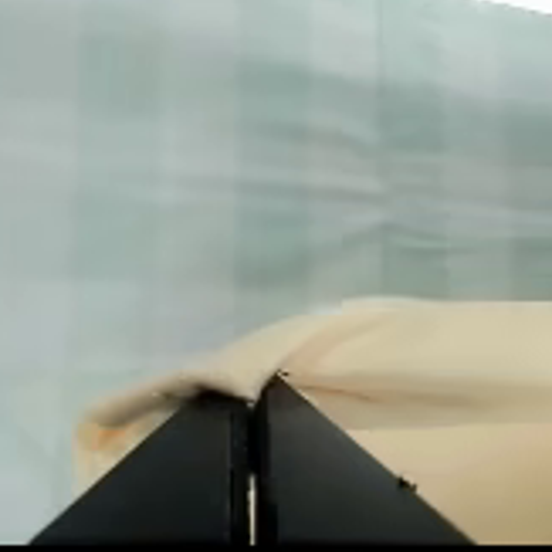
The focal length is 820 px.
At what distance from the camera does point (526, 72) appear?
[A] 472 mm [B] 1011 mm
A
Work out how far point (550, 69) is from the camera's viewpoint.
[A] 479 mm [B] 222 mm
A
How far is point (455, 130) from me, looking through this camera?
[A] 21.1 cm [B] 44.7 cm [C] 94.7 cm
B
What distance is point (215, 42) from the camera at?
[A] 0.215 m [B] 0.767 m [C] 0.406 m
C
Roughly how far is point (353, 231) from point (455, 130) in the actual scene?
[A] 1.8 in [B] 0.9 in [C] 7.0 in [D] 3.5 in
D
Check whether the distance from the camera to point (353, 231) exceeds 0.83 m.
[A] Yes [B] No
B
